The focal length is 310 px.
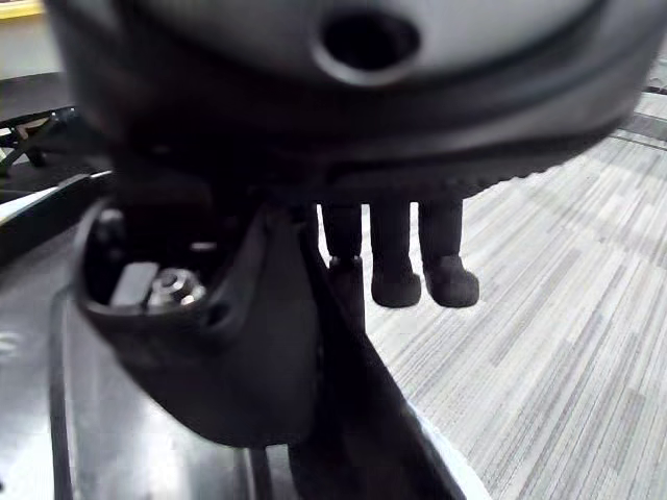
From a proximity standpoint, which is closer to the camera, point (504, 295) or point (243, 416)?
point (243, 416)

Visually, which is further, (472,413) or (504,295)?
(504,295)

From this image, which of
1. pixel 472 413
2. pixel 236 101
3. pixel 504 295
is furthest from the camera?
pixel 504 295

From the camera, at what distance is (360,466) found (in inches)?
4.43

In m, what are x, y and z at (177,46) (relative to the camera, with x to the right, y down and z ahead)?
(-0.023, -0.030, 0.044)

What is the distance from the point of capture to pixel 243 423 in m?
0.078

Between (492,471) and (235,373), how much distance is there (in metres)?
0.685

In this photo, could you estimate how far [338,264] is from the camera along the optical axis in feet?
0.433

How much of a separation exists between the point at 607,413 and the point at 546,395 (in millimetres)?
111

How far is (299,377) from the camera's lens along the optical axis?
0.280 ft

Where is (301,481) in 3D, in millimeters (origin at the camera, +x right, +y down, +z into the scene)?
(-15, 85, 119)

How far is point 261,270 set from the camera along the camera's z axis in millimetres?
65

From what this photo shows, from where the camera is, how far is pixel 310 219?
0.108 meters

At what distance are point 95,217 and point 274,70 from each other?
0.048 metres

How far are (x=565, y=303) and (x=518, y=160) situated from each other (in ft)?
2.981

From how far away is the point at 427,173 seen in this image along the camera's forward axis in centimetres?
6.2

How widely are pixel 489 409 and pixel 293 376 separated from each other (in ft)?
2.270

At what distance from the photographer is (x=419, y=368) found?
700 mm

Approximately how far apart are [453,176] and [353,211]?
0.062 meters

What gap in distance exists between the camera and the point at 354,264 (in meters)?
0.135

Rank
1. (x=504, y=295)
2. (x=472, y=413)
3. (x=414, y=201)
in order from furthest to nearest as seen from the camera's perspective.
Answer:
1. (x=504, y=295)
2. (x=472, y=413)
3. (x=414, y=201)

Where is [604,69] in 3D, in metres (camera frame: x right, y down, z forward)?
(0.042, -0.030, 0.050)

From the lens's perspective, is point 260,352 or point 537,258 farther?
point 537,258
